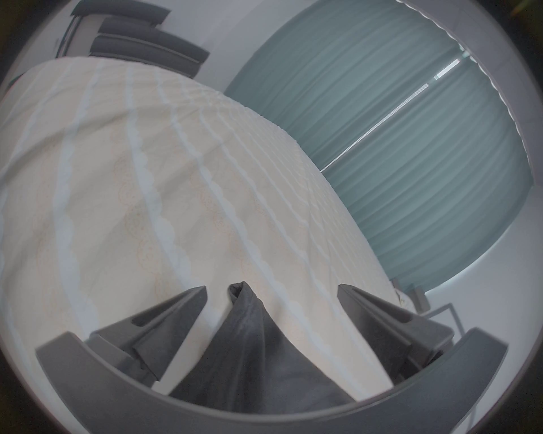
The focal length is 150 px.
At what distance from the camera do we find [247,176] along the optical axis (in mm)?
246

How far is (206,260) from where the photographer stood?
0.392 ft

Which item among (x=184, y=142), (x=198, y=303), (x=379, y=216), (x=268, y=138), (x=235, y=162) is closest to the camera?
(x=198, y=303)

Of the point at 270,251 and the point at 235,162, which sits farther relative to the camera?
the point at 235,162

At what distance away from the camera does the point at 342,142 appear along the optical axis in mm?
1118

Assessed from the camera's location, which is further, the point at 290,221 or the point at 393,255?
the point at 393,255

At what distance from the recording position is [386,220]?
3.645 ft

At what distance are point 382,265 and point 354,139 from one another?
4.042 feet

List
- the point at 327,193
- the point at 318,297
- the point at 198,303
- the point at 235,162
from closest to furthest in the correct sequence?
the point at 198,303 → the point at 318,297 → the point at 235,162 → the point at 327,193

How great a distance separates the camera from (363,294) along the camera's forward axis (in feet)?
0.24

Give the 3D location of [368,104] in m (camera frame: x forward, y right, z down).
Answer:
(0.915, 0.844, -0.967)

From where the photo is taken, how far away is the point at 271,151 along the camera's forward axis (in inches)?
17.23

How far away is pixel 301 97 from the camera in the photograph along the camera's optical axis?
3.806 ft

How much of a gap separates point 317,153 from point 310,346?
1390mm

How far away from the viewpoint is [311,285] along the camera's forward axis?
0.20 m

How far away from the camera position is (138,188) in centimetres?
10.2

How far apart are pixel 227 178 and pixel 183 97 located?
25.4cm

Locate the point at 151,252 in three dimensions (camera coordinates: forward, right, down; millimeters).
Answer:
(89, -87, 26)

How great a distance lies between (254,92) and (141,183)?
1882 mm

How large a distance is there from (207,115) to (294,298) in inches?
15.25

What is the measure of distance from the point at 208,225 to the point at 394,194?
1447 millimetres

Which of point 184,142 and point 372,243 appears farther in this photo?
point 372,243

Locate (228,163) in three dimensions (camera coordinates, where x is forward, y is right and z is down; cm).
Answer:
(22.5, -6.8, -8.7)
